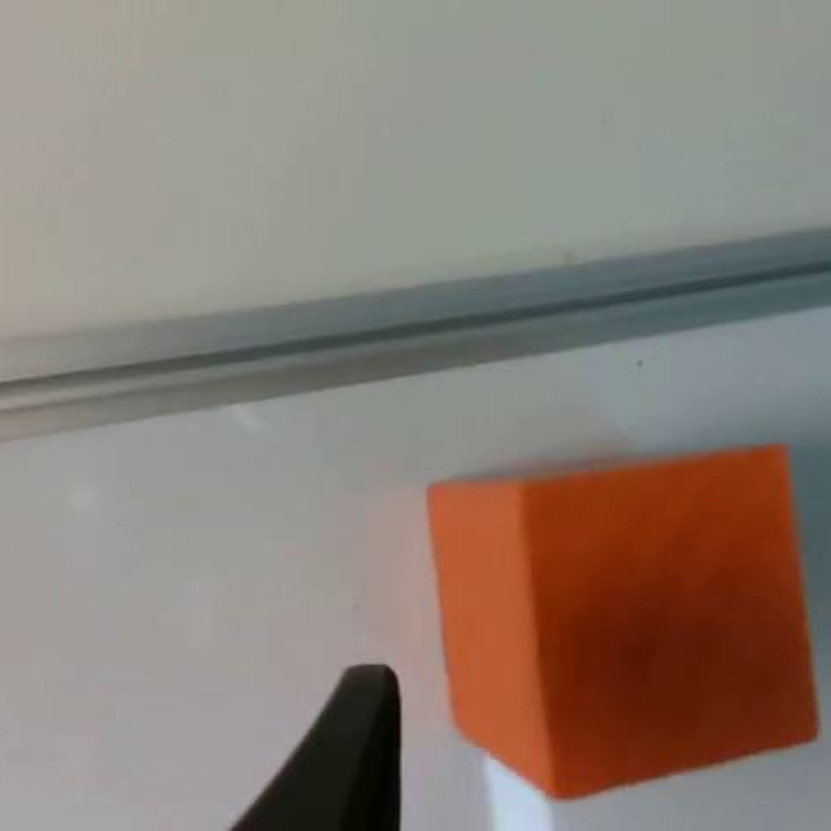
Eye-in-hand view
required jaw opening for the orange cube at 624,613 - 2.0 in
